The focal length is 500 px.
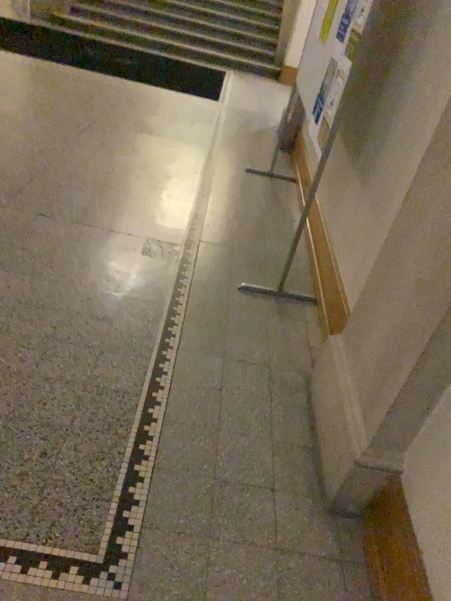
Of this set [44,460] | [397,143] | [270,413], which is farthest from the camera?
[397,143]

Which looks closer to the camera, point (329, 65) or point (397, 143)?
point (397, 143)

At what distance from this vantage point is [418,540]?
1.31 meters

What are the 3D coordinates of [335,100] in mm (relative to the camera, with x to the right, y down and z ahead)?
(496, -863, 2219)

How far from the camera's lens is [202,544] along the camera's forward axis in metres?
1.41

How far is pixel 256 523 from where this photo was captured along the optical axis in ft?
4.92

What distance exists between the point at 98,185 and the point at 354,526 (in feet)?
8.23

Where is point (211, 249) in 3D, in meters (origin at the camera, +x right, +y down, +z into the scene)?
(-0.08, -0.26, 2.85)

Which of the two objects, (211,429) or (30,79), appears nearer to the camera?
(211,429)

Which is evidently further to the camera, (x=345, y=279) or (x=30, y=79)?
(x=30, y=79)

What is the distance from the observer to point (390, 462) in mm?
1472

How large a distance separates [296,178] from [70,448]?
3.00m

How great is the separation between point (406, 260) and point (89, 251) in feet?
5.36

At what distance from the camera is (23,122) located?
3869mm

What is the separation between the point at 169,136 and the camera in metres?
4.34

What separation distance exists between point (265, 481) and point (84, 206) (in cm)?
198

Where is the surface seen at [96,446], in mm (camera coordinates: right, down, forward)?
(-414, 491, 1604)

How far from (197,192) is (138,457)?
2.25 meters

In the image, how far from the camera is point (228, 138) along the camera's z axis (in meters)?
4.69

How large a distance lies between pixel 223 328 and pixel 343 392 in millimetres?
702

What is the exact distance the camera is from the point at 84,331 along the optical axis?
2.05 metres

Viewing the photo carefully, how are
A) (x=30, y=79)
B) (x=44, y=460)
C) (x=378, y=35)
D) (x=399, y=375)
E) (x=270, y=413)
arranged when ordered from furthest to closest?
(x=30, y=79)
(x=378, y=35)
(x=270, y=413)
(x=44, y=460)
(x=399, y=375)

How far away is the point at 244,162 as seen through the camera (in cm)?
423
